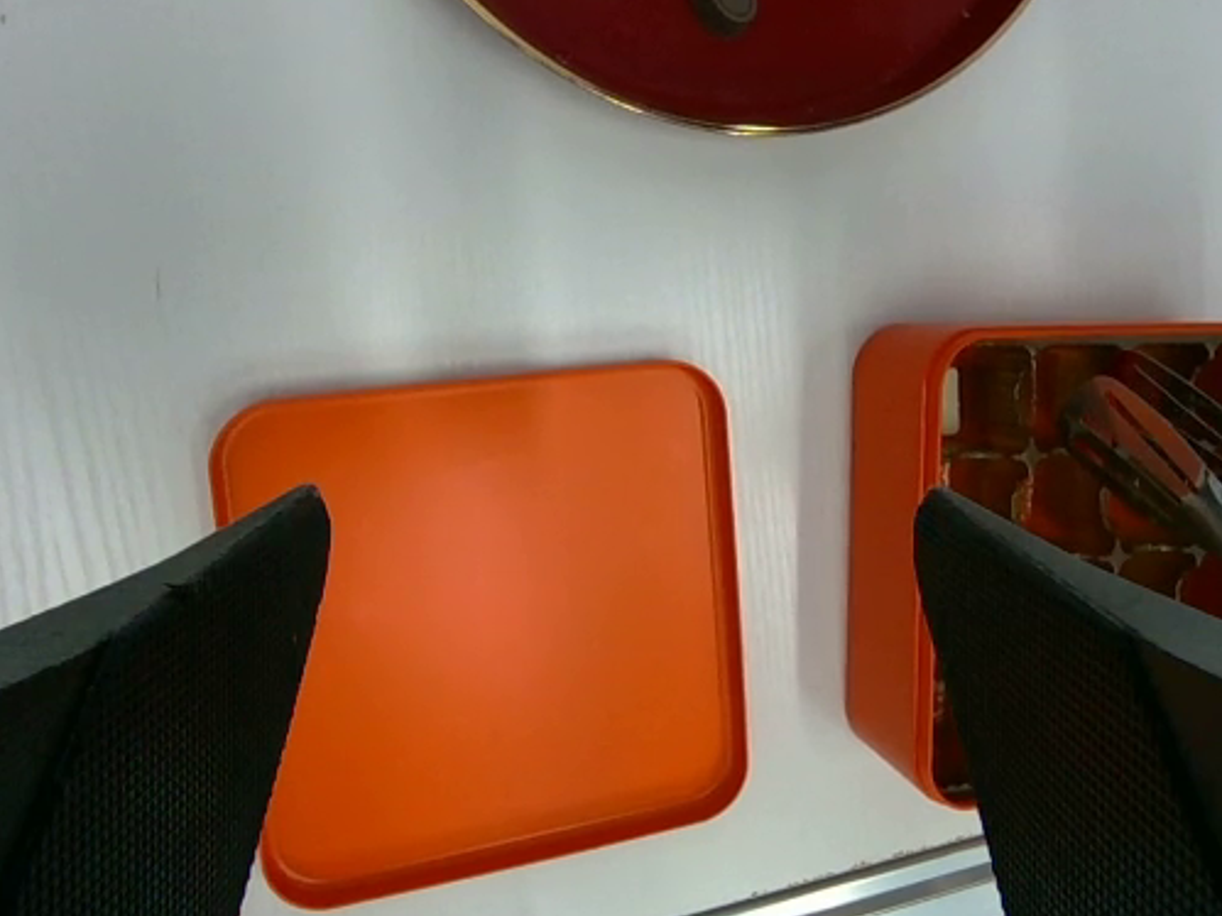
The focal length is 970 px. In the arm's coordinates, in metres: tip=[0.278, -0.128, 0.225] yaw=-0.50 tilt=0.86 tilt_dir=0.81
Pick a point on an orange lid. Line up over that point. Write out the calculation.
Orange lid: at (522, 696)
Going straight down, the gripper lands at: (462, 417)
Gap right in the image ≈ 0.021 m
Gap up in the image ≈ -0.107 m
Image right, in the arm's axes = (cos(yaw), sin(yaw)) = (cos(-0.50), sin(-0.50)) = (0.878, -0.479)
Image up, in the arm's axes = (-sin(yaw), cos(yaw)) = (0.479, 0.878)
Move = gap right · image right + gap up · image up = 0.021 · (0.878, -0.479) + (-0.107) · (0.479, 0.878) = (-0.033, -0.104) m
Target = tip + move = (0.278, -0.128) + (-0.033, -0.104) = (0.245, -0.232) m
Length of the move = √((-0.033)² + (-0.104)²) = 0.109 m
Already lined up (within 0.02 m)? 0.109 ≥ 0.02, so no
